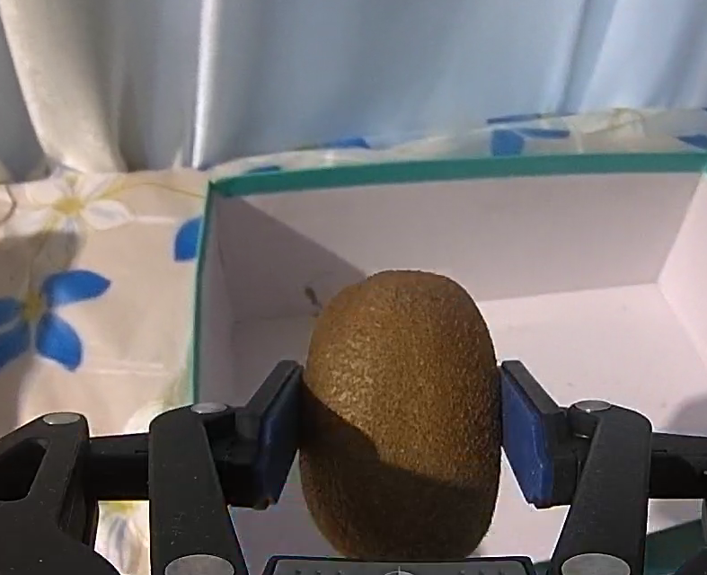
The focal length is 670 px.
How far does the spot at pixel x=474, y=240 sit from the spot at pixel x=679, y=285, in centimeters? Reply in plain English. The spot at pixel x=474, y=240 lies at a distance from the spot at pixel x=679, y=285 of about 14.5 centimeters.
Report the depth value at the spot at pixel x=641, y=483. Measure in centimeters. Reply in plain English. The depth of the spot at pixel x=641, y=483 is 7.8 centimeters.
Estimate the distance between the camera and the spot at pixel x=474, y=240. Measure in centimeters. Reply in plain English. The spot at pixel x=474, y=240 is at a depth of 37.3 centimeters.
